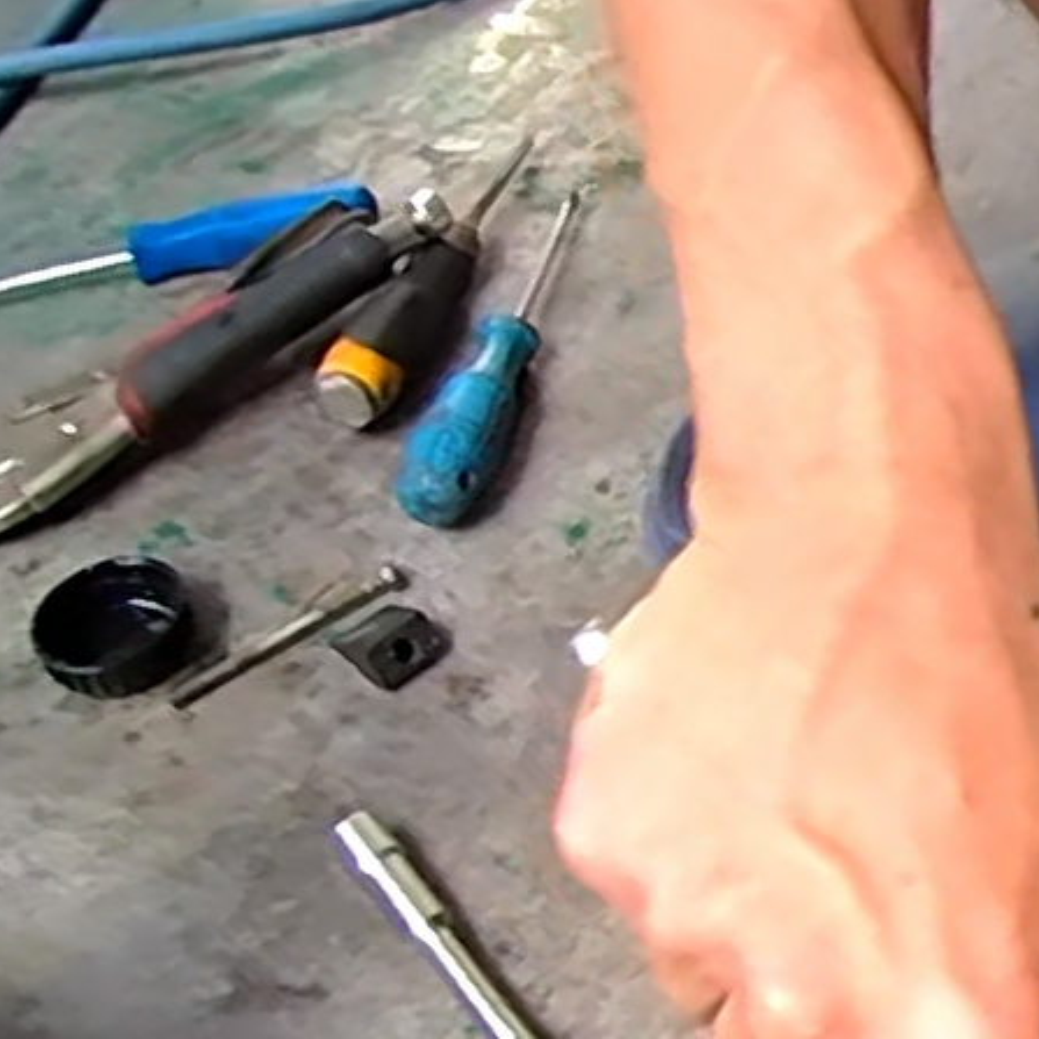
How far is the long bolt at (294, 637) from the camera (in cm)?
45.5
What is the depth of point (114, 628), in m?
0.44
